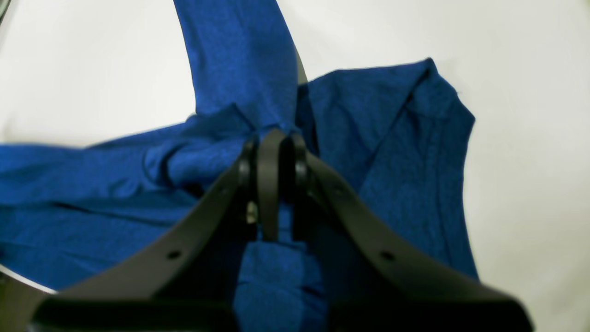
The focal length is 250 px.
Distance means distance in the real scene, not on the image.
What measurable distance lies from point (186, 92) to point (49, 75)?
0.235 metres

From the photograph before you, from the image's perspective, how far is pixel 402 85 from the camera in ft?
0.630

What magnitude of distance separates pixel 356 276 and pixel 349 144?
0.428 ft

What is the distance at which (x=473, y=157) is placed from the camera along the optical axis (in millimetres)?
179

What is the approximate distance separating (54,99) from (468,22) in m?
0.466

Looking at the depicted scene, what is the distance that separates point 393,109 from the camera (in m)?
0.186

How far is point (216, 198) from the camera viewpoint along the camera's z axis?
8.1 cm

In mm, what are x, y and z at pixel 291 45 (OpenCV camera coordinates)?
(-2, -108, 225)

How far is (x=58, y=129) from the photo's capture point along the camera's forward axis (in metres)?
0.313

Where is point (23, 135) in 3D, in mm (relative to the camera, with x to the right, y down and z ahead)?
(-364, -42, 333)

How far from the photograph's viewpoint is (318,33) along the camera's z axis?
0.750 ft

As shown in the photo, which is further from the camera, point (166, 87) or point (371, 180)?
point (166, 87)

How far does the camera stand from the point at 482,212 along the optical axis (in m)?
0.173

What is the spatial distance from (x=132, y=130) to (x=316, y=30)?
221mm

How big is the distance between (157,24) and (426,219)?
13.43 inches

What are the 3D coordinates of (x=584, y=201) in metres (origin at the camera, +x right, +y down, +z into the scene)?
(0.186, 0.023, 0.158)

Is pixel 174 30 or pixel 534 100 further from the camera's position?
pixel 174 30

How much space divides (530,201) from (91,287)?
0.751ft

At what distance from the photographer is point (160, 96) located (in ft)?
0.897

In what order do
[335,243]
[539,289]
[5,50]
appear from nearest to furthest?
[335,243]
[539,289]
[5,50]

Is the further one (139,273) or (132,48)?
(132,48)

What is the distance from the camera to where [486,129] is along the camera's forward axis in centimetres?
17.9

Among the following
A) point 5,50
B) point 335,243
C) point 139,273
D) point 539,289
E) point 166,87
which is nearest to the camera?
point 139,273
